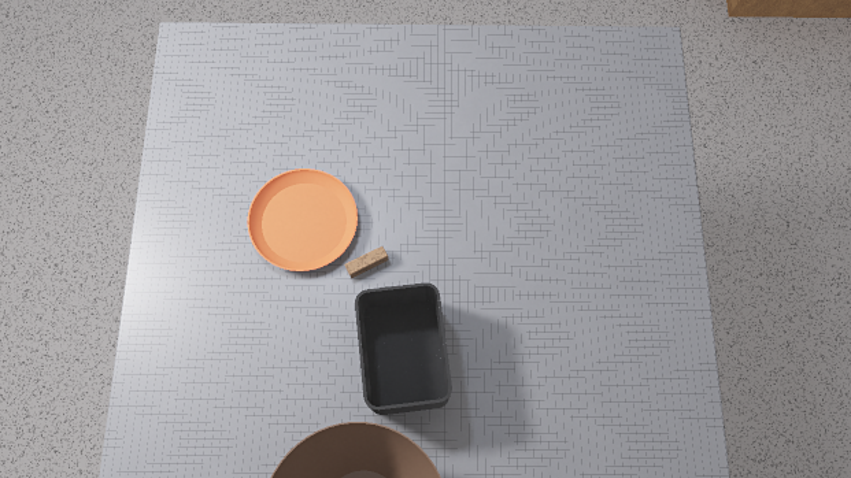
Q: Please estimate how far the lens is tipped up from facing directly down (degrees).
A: 20 degrees
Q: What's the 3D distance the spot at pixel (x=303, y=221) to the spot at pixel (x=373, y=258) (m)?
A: 0.102 m
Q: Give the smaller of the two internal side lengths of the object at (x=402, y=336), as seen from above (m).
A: 0.085 m
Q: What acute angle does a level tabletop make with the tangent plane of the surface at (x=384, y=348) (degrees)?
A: 0 degrees
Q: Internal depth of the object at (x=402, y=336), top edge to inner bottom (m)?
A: 0.065 m
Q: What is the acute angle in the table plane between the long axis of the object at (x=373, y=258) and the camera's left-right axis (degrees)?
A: 28 degrees
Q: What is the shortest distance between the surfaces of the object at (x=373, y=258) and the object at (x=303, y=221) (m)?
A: 0.012 m
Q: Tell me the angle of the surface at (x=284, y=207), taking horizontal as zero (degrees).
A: 0 degrees
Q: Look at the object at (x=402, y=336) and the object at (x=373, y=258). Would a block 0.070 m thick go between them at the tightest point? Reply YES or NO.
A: NO
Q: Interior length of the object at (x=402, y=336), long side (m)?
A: 0.123 m
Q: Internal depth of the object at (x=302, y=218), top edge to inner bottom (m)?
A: 0.011 m
